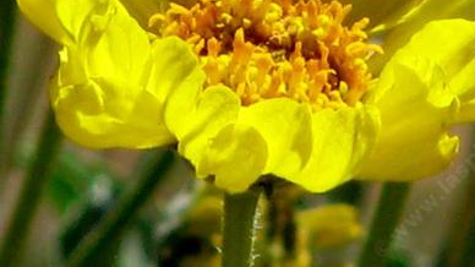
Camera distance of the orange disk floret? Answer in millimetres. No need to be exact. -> about 181 millimeters
